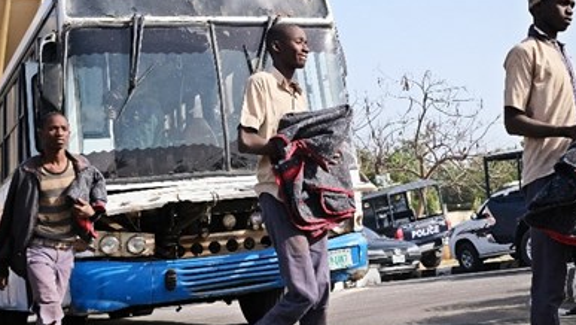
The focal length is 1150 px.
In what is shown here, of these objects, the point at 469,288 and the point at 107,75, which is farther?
the point at 469,288

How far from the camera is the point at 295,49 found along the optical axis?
5.80 meters

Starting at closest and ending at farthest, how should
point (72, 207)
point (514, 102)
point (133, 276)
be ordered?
1. point (514, 102)
2. point (72, 207)
3. point (133, 276)

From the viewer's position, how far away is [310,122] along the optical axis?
5.70 m

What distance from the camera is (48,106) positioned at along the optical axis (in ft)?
30.4

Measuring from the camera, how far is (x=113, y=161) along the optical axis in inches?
370

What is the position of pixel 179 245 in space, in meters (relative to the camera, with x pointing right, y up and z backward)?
(-0.89, -0.68, -9.44)

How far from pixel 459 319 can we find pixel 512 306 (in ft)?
3.58

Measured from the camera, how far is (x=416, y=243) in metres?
26.7

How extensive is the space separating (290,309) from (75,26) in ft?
15.8

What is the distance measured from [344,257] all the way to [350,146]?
3467 millimetres

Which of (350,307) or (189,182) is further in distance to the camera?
(350,307)

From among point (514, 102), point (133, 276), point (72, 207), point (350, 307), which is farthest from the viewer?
point (350, 307)

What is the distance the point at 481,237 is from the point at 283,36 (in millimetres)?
19086

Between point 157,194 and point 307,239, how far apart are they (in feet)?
12.4

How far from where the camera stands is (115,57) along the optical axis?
9.62m

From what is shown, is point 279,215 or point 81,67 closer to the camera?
point 279,215

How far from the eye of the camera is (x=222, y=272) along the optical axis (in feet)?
31.0

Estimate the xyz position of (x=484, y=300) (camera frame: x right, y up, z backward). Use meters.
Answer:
(2.02, -1.42, -12.04)

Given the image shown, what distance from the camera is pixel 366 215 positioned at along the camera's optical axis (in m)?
33.1

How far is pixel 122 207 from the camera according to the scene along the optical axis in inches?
357

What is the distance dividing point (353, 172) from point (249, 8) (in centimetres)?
191

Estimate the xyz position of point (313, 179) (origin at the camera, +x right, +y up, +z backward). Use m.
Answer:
(0.12, -0.08, -5.63)
